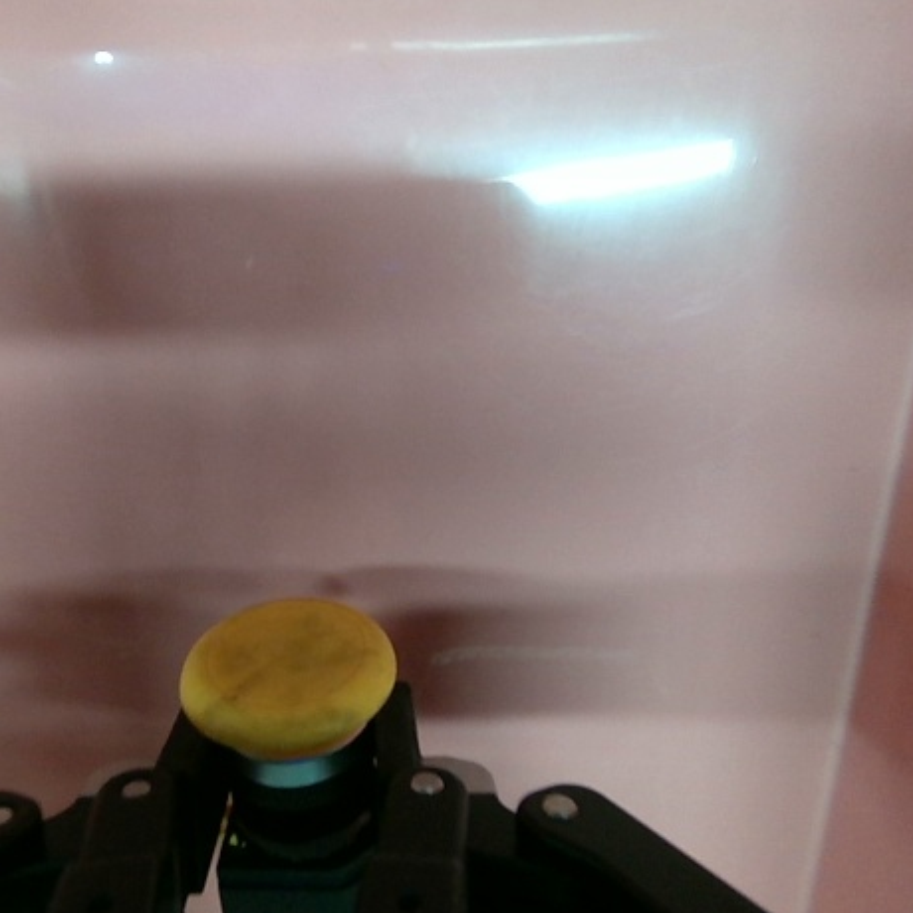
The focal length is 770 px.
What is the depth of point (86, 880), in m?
0.090
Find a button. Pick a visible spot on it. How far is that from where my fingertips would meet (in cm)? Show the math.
Where the fingertips would meet: pixel (301, 725), depth ≈ 16.4 cm
Button: pixel (288, 679), depth ≈ 13.2 cm
Forward = object depth - fingertip depth = 13.2 - 16.4 = -3.2 cm
Right of the fingertips ≈ 0.0 cm
Down from the fingertips ≈ -2.0 cm
Straight-line distance = sqrt(forward^2 + right^2 + down^2) = sqrt((-3.2)^2 + 0.0^2 + (-2.0)^2) = 3.8 cm
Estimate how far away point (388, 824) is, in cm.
10.7
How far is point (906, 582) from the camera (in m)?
0.146
